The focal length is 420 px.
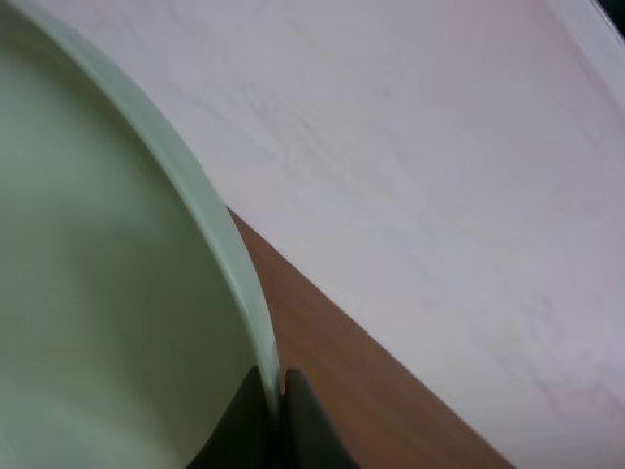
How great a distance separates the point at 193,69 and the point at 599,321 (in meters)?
0.53

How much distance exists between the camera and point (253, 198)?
506mm

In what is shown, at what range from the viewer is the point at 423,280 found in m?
0.53

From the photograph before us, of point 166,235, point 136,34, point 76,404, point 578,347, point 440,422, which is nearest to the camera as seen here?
point 166,235

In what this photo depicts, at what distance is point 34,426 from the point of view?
0.14m

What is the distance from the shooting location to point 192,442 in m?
0.12

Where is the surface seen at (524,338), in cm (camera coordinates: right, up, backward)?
(26.0, -12.8, -54.6)

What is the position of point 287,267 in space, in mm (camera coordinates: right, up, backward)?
(-34, -43, -548)

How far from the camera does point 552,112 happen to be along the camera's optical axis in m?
0.40

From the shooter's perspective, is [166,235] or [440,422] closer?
[166,235]

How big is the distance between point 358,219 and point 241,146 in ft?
0.52

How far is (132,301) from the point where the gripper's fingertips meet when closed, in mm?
44

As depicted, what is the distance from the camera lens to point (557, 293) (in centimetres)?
50.0

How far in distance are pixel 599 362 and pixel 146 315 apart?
60.1cm

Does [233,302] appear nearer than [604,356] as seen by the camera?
Yes

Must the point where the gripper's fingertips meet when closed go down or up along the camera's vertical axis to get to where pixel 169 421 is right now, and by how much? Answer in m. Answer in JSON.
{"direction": "down", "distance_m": 0.020}

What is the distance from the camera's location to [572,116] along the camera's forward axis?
0.40m

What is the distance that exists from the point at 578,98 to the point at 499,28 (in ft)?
0.31

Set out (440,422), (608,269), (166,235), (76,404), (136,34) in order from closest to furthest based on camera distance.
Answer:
(166,235), (76,404), (136,34), (608,269), (440,422)

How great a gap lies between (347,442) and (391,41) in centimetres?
40.9

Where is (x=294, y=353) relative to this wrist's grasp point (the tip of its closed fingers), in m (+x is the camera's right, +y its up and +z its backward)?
(-0.012, -0.100, -0.383)

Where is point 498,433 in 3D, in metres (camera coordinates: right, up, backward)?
(0.279, -0.300, -0.662)

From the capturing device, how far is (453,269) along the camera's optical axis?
507 millimetres

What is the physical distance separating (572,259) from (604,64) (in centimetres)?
20.0

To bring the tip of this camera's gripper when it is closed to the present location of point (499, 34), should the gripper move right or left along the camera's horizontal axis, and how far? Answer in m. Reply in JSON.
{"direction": "right", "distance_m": 0.166}

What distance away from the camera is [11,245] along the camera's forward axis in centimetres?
11.0
